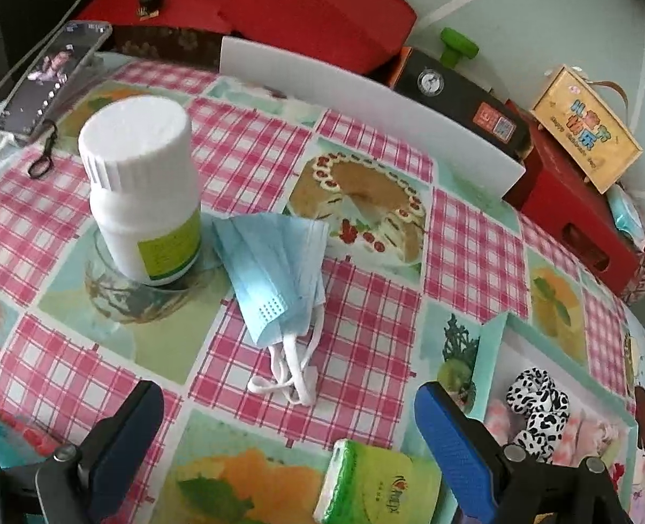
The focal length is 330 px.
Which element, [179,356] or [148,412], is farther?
[179,356]

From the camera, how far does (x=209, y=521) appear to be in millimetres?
121

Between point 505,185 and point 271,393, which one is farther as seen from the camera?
point 505,185

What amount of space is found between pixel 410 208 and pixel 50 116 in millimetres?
364

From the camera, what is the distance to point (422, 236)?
266mm

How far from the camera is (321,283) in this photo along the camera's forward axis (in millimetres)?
180

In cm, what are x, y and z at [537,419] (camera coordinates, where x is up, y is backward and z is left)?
(-9.3, -15.7, -13.9)

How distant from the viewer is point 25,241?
161mm

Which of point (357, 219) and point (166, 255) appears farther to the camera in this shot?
point (357, 219)

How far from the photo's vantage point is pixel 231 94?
0.294 metres

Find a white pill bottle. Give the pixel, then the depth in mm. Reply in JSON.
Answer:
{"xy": [144, 189], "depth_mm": 116}

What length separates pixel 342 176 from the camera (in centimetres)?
27.3

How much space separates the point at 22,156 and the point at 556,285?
0.558 m

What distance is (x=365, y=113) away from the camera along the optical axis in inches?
14.10

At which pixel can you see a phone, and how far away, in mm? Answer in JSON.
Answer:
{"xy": [51, 82], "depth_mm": 210}

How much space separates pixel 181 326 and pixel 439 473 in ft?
0.557

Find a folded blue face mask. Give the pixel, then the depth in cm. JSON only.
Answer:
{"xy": [275, 278], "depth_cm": 16.7}

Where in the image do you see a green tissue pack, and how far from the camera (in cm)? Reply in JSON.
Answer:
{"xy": [377, 489], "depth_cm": 13.3}

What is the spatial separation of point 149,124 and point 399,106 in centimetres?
30.4

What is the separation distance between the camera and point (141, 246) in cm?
14.0

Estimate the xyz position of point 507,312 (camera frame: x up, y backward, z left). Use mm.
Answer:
(-33, -210, -135)
